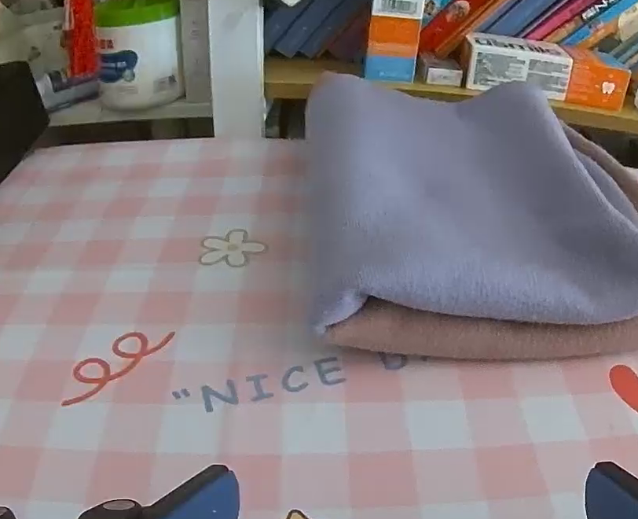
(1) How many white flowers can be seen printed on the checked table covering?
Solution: There is one white flower.
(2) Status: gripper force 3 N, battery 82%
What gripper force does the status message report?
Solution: The gripper force is 3 N.
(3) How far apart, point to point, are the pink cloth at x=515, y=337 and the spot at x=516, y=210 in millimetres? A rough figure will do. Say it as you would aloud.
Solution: Seventy-two millimetres.
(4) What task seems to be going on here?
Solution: A piece of soft fabric is being folded on a table.
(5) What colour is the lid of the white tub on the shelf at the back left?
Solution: Bright green
